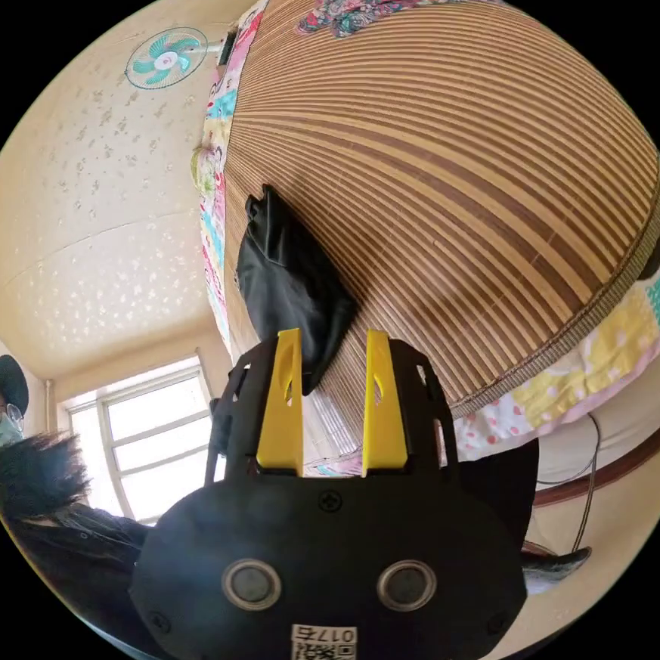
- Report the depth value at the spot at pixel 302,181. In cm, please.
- It's about 26.2 cm away.
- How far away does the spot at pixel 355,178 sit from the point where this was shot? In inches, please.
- 7.6 in or so.
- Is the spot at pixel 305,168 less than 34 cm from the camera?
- Yes.
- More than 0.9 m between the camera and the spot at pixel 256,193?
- No.
